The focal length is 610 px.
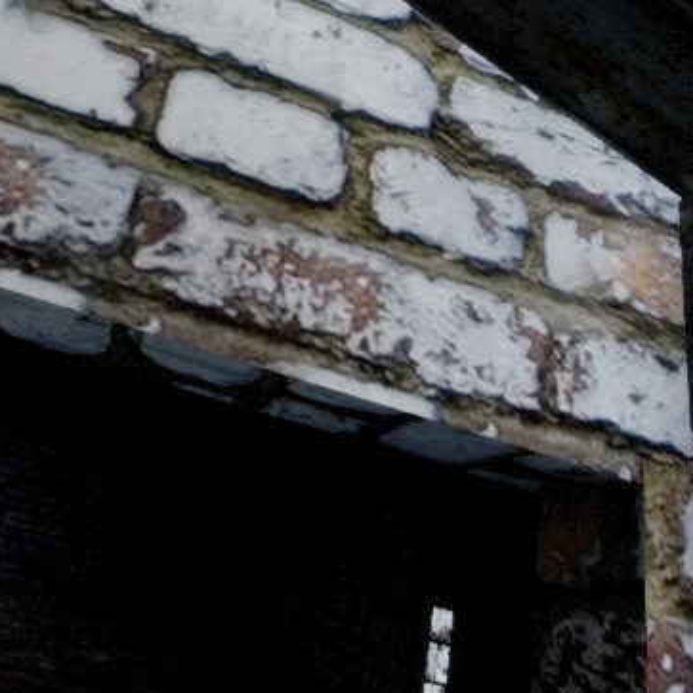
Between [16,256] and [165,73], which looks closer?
[16,256]

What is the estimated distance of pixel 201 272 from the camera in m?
1.01

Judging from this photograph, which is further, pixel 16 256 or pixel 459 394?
pixel 459 394

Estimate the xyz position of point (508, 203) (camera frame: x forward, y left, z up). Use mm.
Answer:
(1292, -337, 307)

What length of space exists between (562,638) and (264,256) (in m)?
0.95

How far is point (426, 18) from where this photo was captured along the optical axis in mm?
1370

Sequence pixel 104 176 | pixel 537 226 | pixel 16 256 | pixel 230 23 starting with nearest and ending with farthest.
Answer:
pixel 16 256 < pixel 104 176 < pixel 230 23 < pixel 537 226

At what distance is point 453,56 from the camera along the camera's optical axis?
1.36m

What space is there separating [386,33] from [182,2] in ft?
1.48

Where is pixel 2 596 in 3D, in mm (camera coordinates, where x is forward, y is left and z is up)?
(15217, 8588, -6151)

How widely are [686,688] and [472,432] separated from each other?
54cm

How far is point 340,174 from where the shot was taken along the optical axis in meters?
1.16

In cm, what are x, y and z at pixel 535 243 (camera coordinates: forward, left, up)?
(129, -39, 22)

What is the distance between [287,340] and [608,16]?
915 mm

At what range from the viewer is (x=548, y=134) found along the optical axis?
1396mm

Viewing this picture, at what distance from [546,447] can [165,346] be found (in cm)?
70

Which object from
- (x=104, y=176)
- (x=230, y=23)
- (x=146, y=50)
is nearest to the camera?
(x=104, y=176)

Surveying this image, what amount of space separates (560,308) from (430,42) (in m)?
0.66

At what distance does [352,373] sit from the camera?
3.47 feet

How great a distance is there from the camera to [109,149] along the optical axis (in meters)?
1.01

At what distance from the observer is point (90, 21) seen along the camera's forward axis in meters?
1.06

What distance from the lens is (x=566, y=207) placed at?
135 cm

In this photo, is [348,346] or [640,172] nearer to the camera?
[348,346]
